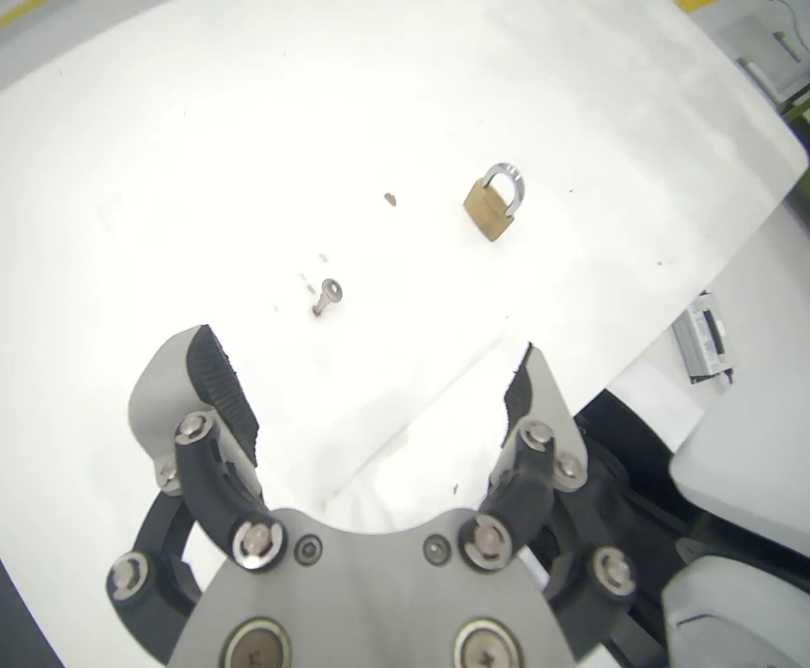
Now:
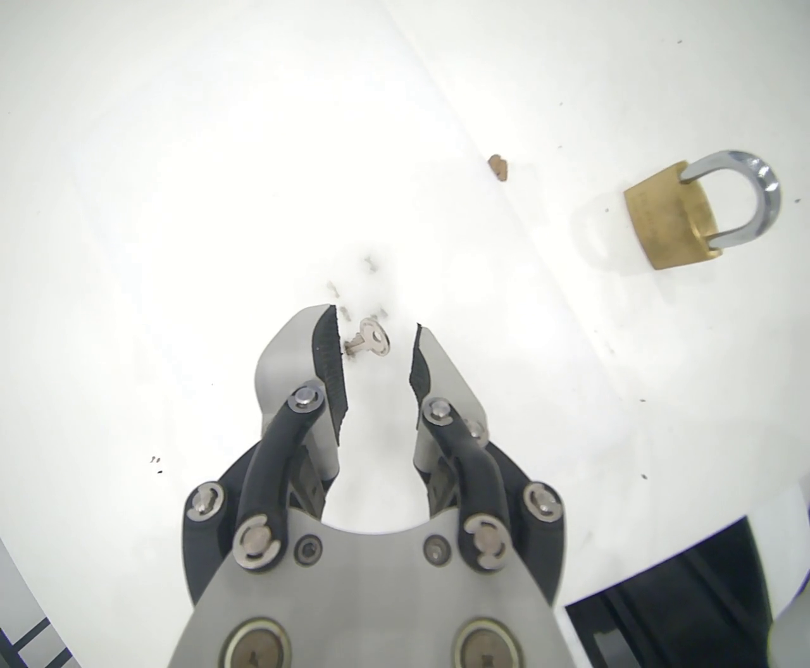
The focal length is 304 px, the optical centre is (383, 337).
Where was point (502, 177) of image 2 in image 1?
[393, 204]
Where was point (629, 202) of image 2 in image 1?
[467, 208]
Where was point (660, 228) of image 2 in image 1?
[483, 215]
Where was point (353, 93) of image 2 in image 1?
[300, 166]
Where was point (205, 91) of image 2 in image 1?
[203, 168]
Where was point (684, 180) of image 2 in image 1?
[484, 186]
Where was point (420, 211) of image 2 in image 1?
[349, 225]
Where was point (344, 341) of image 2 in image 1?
[312, 306]
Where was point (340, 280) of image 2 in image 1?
[305, 269]
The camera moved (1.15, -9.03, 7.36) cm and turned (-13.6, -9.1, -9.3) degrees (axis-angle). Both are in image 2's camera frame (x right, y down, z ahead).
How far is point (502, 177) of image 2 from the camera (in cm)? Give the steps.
In image 1: (393, 204)
Lens distortion: small
Corrected for the turn = (393, 204) rotated by (13.6, 9.1, 9.3) degrees = (479, 110)
Disparity in y = 110 - 177 = -67 px
Pixels from centre = 110 - 337 = -227 px
Depth = (focal length * move down - pixels from centre * move ahead) / disparity = (304 * (-9.03) - (-227) * 7.36) / (-67) = (-2745.12 - (-1670.72)) / (-67) = -1074.4 / (-67) = 16.0 cm
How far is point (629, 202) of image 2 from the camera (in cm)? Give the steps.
In image 1: (467, 208)
Lens distortion: too large to triangulate
Estimated depth ~ 14.8 cm
